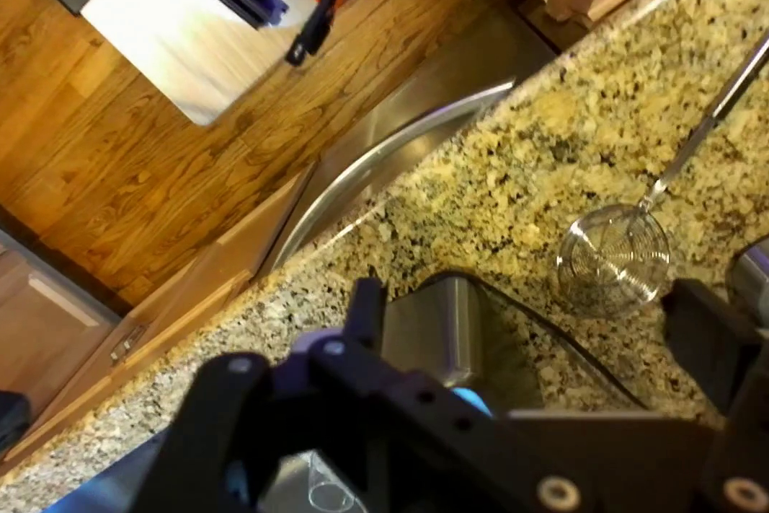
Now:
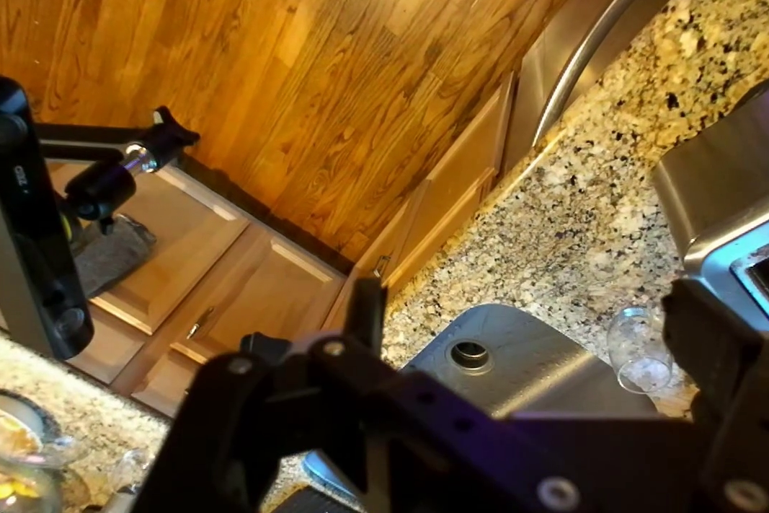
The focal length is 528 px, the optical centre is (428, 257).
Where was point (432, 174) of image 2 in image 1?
[224, 238]
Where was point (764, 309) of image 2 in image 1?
hidden
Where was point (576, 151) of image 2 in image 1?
[293, 294]
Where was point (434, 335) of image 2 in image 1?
[153, 434]
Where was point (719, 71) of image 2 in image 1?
[408, 257]
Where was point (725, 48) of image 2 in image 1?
[412, 242]
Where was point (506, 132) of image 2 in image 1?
[277, 234]
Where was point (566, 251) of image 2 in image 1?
hidden
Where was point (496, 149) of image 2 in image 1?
[261, 251]
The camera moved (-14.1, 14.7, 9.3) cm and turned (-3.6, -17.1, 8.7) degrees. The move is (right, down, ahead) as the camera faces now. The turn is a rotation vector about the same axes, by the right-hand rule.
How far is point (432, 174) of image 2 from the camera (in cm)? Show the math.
Match in image 1: (224, 238)
Lens distortion: small
Without the rotation = (224, 238) rotated by (3.6, 17.1, -8.7) degrees = (387, 225)
Shift in y = 225 − 174 = 51 px
Pixels from centre = 225 − 257 = -32 px
Depth = (focal length × move down − pixels from centre × move ahead) / shift = (528 × 14.7 − (-32) × 9.3) / 51 = (7761.6 − (-297.6)) / 51 = 8059.2 / 51 = 158.0 cm
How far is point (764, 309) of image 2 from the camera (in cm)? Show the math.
Match in image 1: hidden, so can't triangulate
Depth ≈ 50.8 cm
